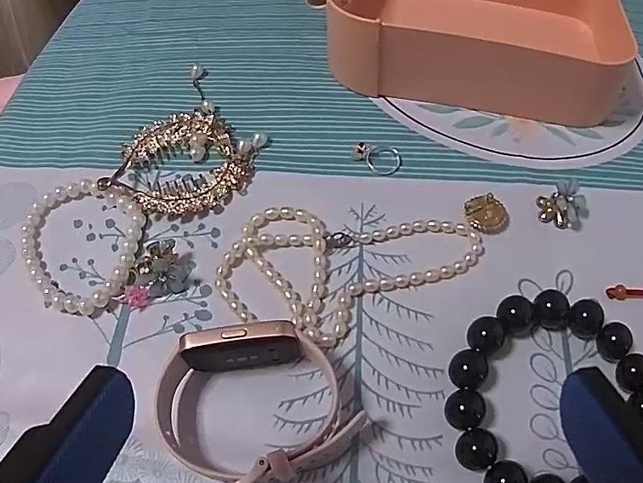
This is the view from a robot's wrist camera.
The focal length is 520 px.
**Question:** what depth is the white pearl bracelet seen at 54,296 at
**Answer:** About 20.9 cm

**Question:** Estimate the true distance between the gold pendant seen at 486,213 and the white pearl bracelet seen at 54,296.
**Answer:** About 20.2 cm

